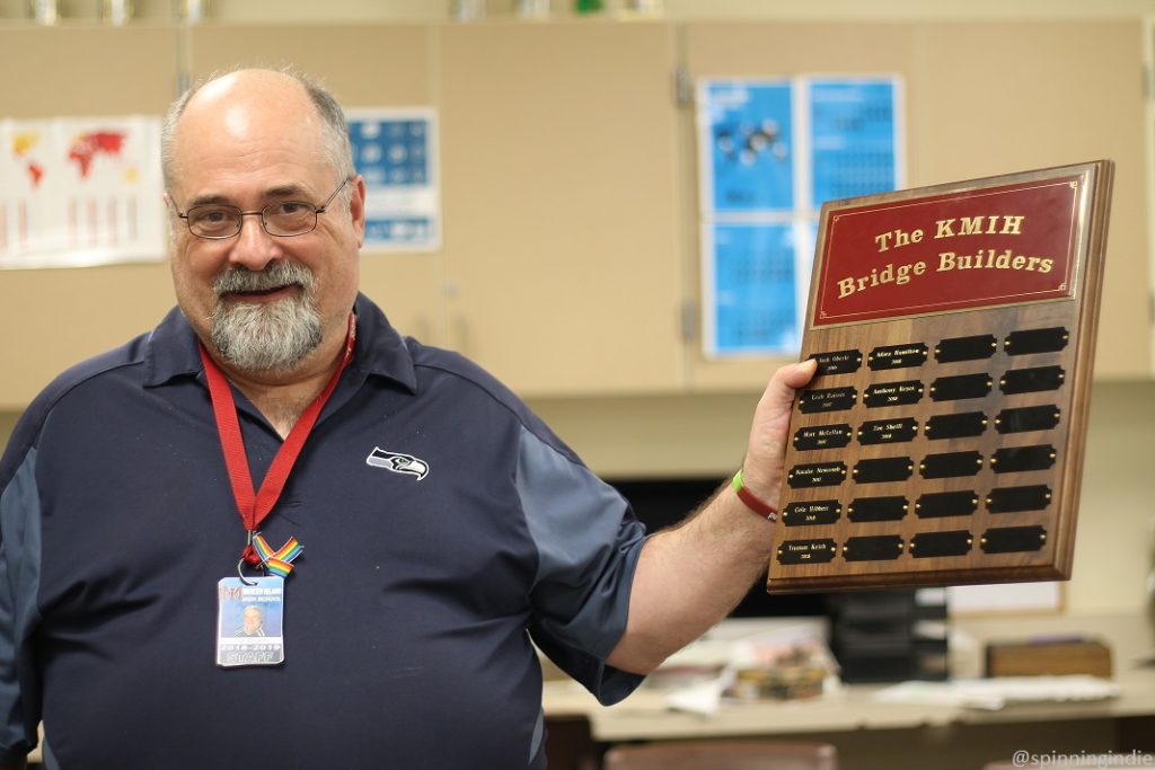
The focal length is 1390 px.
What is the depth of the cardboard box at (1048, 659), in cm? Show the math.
Opposite edges: (984, 656), (1113, 657)
Actual size ≈ 33.0 cm
Size in pixels = √((1113 − 984)² + (657 − 656)²) = 129 px
Distance = focal length × actual size / size in pixels = 1390 × 33.0 / 129 = 355.6 cm
